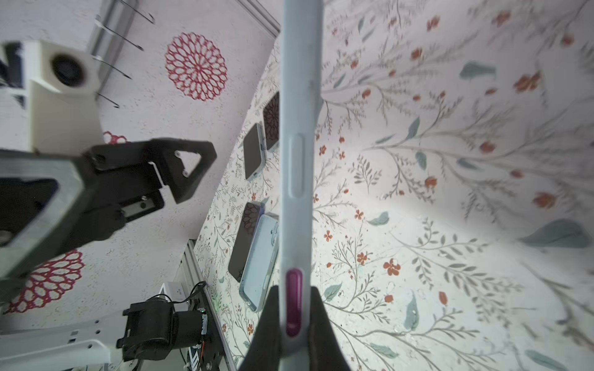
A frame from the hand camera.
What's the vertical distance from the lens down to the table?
239 mm

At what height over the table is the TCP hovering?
166 mm

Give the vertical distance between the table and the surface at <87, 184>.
250 mm

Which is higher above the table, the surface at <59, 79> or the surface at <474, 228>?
the surface at <59, 79>

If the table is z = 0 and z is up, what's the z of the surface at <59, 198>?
257 mm

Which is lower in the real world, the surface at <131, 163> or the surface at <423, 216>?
the surface at <423, 216>

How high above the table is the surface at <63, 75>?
293 mm

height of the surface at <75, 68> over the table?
289 mm

